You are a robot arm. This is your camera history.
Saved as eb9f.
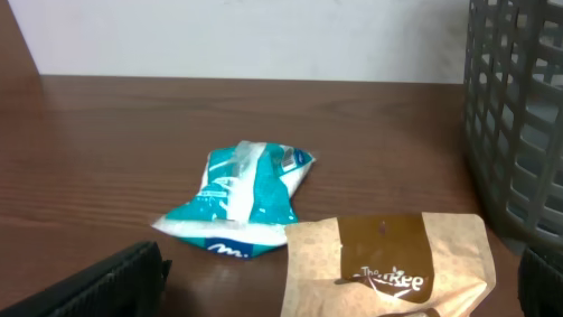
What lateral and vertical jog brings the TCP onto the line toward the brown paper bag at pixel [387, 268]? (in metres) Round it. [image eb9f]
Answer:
0.04 m right; 0.13 m down.
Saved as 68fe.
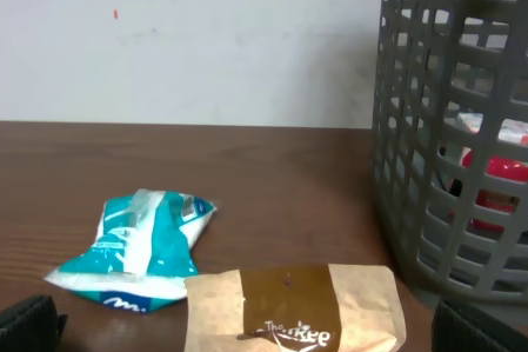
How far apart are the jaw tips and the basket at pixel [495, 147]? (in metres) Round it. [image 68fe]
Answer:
0.19 m.
